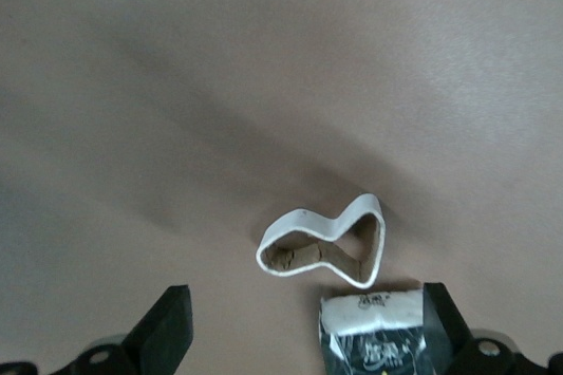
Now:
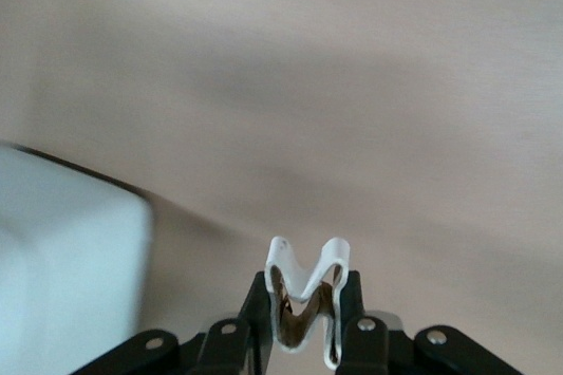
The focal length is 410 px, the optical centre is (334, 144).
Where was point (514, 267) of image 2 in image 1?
[135, 111]
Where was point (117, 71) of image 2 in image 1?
out of view
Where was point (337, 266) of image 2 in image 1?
moved
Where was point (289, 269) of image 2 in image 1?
moved
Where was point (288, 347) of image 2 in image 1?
moved
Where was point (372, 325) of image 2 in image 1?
on the gripper
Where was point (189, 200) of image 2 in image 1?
out of view
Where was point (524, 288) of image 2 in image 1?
[142, 139]
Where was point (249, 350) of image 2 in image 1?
on the gripper
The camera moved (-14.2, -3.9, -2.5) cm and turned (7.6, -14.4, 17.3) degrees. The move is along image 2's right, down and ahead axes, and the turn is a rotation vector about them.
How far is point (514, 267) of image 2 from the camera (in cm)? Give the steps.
Same point in image 1: (135, 111)
Lens distortion: small
Corrected for the turn = (135, 111) rotated by (-7.6, 14.4, -17.3) degrees = (256, 207)
Disparity in x = 256 - 514 = -258 px
Pixels from centre = 256 - 334 = -78 px
Depth = (focal length × move right - pixels from centre × move ahead) / disparity = (410 × (-14.2) - (-78) × (-2.5)) / (-258) = (-5822 - 195) / (-258) = -6017 / (-258) = 23.3 cm
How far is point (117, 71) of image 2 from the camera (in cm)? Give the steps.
Same point in image 1: out of view, so can't triangulate
Estimated depth ≈ 27.0 cm
